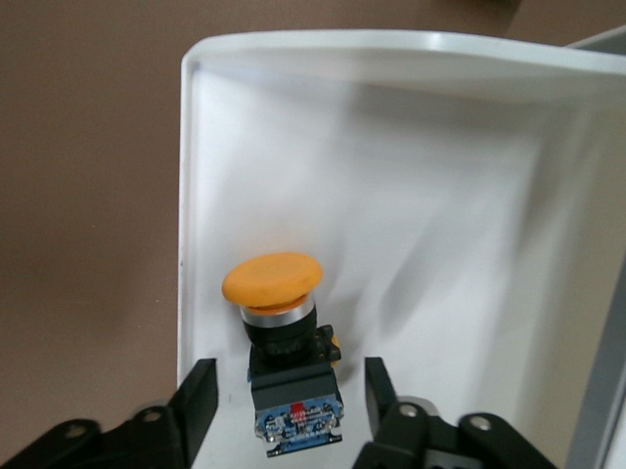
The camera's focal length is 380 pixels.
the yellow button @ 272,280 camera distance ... 13.8 cm
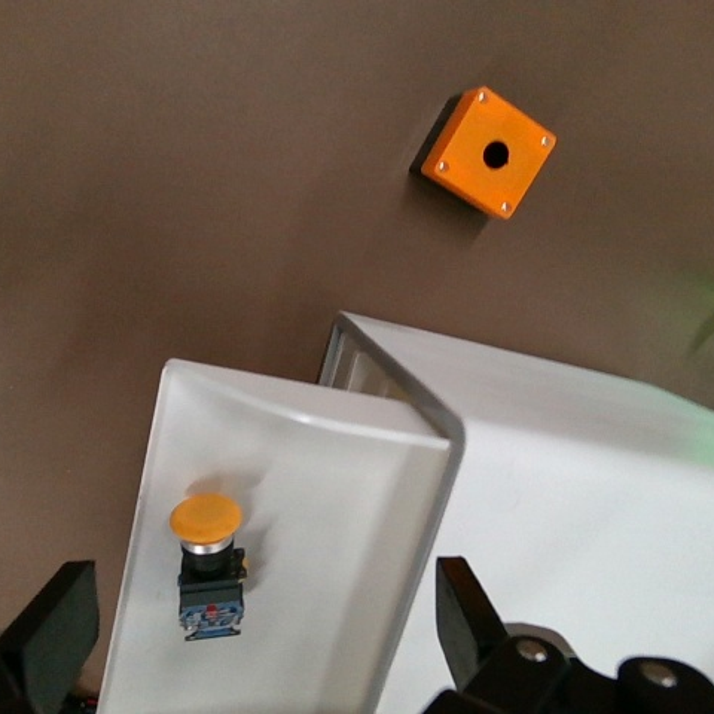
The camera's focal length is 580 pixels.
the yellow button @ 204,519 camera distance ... 30.8 cm
